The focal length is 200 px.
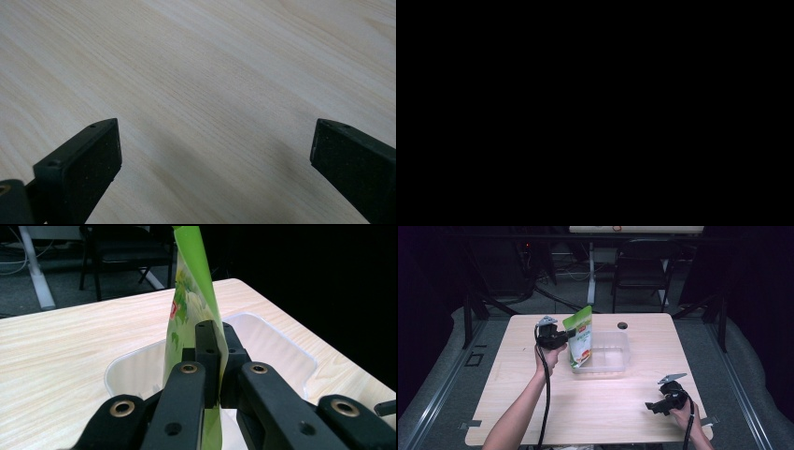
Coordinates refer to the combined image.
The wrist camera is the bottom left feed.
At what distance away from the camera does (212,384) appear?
8.5 centimetres

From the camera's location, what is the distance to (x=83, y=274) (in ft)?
4.174

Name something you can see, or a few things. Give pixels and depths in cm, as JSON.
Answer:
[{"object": "tub", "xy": [280, 341], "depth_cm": 29.2}]

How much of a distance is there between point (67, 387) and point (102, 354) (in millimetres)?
65

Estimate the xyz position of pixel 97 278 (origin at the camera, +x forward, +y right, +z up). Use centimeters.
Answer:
(100.5, -50.1, 29.7)

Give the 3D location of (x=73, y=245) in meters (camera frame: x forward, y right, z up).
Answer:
(1.735, -1.077, 0.804)

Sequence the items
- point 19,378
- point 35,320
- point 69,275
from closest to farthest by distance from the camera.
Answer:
point 19,378 → point 35,320 → point 69,275

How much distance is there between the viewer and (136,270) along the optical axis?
1.718m

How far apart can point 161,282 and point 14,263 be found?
1.011 metres

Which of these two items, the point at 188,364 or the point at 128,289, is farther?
the point at 128,289

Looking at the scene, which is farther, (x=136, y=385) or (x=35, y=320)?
(x=35, y=320)

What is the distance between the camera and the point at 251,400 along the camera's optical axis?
0.068m

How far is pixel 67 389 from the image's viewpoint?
0.250m

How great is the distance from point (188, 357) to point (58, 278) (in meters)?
1.686

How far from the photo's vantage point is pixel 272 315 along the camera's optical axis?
0.509 meters

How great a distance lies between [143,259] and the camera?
1.045m

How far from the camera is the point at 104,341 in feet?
1.047

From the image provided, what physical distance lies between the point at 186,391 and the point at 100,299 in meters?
1.150
